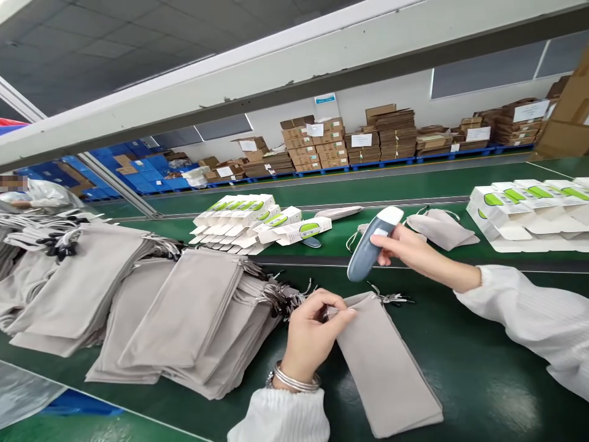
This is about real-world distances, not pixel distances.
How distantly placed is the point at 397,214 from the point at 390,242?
66 mm

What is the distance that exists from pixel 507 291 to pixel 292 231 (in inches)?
17.67

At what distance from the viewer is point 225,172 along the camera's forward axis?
4.318m

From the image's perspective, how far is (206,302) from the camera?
30.4cm

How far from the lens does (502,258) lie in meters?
0.367

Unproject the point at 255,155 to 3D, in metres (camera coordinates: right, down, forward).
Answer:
(-0.704, -1.642, 3.817)

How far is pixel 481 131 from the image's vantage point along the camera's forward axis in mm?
2280

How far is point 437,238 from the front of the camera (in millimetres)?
422

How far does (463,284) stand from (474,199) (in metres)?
0.438

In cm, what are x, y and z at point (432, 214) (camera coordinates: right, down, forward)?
(39.5, -2.4, 50.0)

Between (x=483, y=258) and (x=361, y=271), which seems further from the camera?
(x=483, y=258)

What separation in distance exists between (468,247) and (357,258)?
1.197 feet

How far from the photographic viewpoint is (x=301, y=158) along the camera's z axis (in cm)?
341.3

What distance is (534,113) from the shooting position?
1777 mm

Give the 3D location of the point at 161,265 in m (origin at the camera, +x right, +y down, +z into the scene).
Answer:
(-0.206, 0.094, 0.341)

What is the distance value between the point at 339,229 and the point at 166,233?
1193 mm

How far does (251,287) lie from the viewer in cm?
33.7

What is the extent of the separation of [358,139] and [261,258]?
314.4 centimetres

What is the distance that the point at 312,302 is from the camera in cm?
25.7
